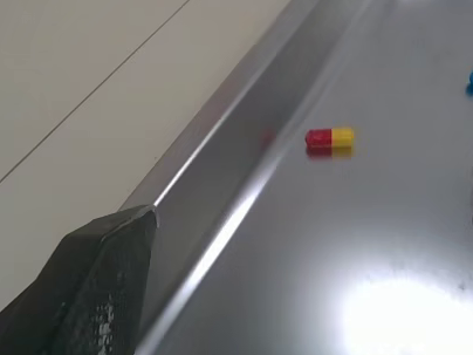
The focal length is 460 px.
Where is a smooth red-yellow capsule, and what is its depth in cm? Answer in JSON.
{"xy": [340, 137], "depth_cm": 18.4}
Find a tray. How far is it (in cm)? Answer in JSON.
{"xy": [324, 319], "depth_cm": 15.0}
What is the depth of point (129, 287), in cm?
8.1
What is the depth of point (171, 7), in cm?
26.8
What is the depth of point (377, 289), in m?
0.154
